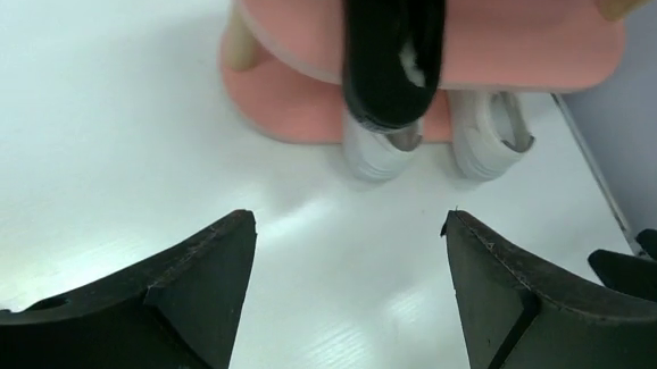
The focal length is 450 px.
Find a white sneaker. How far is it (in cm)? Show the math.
Position in the image: (491, 136)
Edge pixels: (453, 137), (527, 130)
Apparent size = √((527 - 453)² + (137 - 130)²) = 74 px
True size ≈ 8.3 cm
Depth = focal length × true size / apparent size = 450 × 8.3 / 74 = 50.5 cm
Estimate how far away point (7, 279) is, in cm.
38.2
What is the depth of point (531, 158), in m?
0.62
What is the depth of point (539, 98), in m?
0.65
